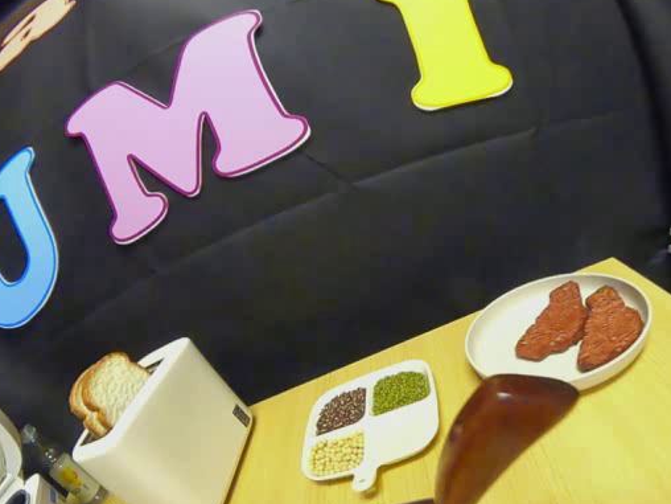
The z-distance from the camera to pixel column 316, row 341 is 68 cm.
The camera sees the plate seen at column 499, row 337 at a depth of 44 cm.
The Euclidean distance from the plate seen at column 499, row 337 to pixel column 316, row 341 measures 33 cm.
